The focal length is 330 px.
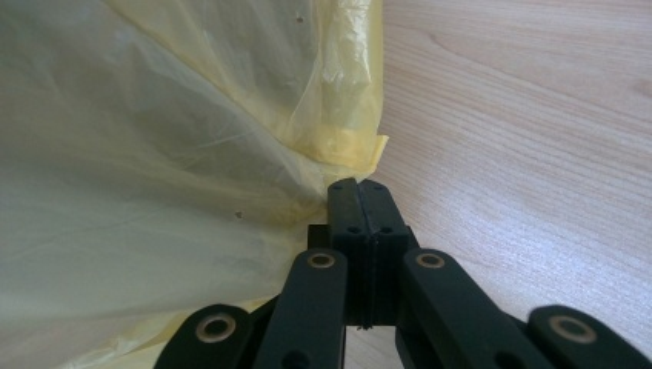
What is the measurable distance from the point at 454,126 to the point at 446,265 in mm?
106

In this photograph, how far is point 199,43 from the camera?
181mm

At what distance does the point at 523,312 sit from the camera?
0.414 feet

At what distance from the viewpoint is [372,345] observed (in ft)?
0.462

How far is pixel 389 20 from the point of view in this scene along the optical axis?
19.3 centimetres

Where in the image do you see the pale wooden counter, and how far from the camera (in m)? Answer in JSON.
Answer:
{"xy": [525, 129], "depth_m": 0.146}

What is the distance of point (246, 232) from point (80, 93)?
0.118 m

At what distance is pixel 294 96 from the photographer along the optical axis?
175mm

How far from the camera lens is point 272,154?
0.544ft

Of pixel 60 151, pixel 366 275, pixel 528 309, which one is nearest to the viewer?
pixel 366 275

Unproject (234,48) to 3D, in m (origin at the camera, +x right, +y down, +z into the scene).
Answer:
(-0.050, -0.075, 0.183)

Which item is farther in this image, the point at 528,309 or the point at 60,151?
the point at 60,151

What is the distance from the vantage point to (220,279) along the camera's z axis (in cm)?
15.7

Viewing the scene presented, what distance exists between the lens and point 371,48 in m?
0.162

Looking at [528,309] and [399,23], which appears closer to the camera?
[528,309]

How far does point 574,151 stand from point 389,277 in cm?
10.9

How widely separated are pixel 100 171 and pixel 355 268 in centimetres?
15.8

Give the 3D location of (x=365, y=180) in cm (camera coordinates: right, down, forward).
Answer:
(1.6, -0.2, 13.3)

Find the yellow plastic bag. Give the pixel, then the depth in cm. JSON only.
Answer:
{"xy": [156, 154], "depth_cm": 17.5}
